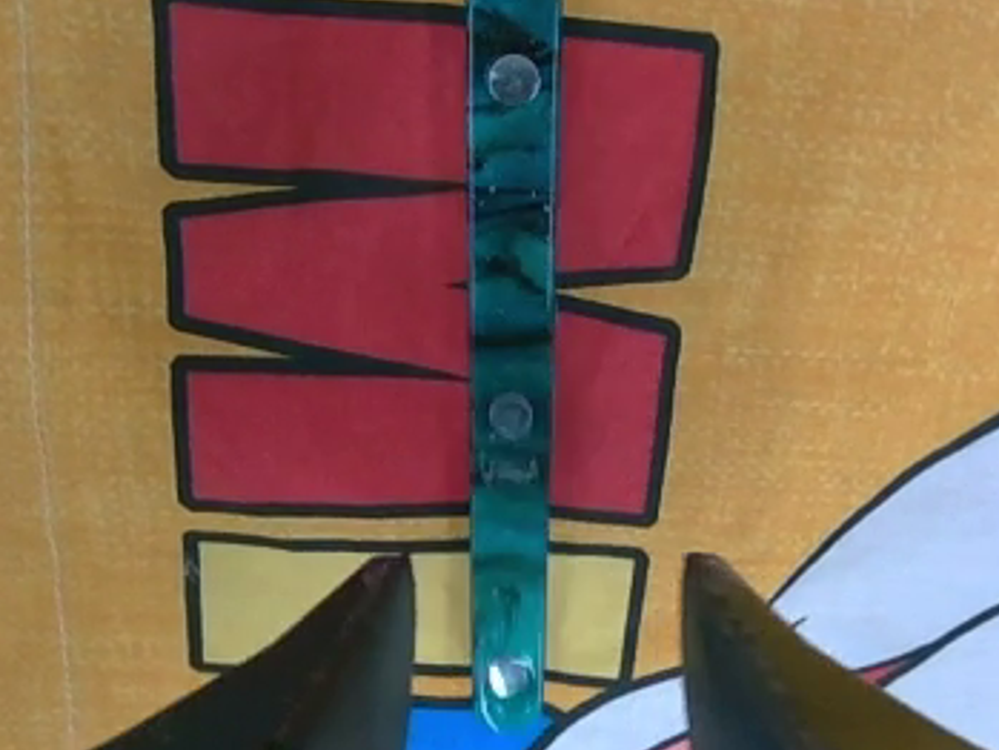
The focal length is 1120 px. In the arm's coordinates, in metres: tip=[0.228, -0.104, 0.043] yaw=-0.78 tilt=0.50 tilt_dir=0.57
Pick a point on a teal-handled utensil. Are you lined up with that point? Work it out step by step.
Teal-handled utensil: at (510, 178)
Spot straight below the gripper: (525, 504)
Error right in the picture ≈ -0.001 m
Error up in the picture ≈ 0.050 m
Picture right, in the arm's axes = (cos(yaw), sin(yaw)) = (cos(-0.78), sin(-0.78)) = (0.711, -0.703)
Picture up, in the arm's axes = (-sin(yaw), cos(yaw)) = (0.703, 0.711)
Move = error right · picture right + error up · picture up = -0.001 · (0.711, -0.703) + 0.050 · (0.703, 0.711) = (0.034, 0.036) m
Goal = tip + move = (0.228, -0.104) + (0.034, 0.036) = (0.262, -0.068) m
Length of the move = √(0.034² + 0.036²) = 0.050 m
Lined up (within 0.02 m)? 0.050 ≥ 0.02, so no
